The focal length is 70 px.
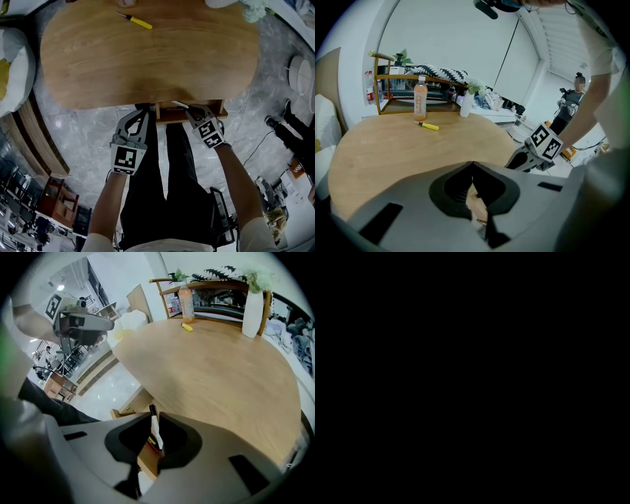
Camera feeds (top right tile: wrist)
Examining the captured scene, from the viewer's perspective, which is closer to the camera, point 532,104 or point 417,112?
point 417,112

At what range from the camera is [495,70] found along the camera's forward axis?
42.53 inches

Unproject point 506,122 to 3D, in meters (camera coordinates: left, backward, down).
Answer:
(-1.013, -2.075, -0.100)

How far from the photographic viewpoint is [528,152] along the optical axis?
0.207m

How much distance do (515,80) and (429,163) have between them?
218.5 centimetres

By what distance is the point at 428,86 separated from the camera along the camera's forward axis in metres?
1.112

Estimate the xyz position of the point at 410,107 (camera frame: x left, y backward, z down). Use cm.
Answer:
(47.0, -46.8, -13.9)

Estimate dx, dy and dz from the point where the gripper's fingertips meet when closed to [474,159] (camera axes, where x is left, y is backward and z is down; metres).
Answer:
(-0.002, -0.165, 0.077)

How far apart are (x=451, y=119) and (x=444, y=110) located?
121 mm

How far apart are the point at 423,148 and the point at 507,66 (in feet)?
5.826

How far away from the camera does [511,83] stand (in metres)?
1.480

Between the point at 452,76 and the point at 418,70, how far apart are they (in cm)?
20.9

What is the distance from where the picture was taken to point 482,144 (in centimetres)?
37.0

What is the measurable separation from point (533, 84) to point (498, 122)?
2010 millimetres

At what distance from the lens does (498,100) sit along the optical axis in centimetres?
128.5

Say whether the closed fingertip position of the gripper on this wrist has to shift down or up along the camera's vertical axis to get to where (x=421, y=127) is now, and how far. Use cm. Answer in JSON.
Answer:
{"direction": "up", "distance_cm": 4.8}

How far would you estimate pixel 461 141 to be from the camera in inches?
13.32

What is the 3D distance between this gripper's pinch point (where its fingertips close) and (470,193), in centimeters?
14.9

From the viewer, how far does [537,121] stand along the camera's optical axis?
7.574 ft

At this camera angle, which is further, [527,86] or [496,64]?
[527,86]

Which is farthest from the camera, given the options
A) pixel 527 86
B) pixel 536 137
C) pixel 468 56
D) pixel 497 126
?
pixel 527 86

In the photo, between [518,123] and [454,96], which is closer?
[454,96]

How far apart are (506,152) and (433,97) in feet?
3.555

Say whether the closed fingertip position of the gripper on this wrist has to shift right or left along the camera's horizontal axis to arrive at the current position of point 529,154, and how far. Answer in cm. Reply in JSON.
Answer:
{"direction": "right", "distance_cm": 17.6}

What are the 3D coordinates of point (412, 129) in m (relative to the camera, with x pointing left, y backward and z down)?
(0.276, -0.293, 0.014)

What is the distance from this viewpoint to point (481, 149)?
33.4 centimetres

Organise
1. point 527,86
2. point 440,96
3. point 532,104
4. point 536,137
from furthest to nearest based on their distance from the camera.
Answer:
point 532,104 → point 527,86 → point 440,96 → point 536,137
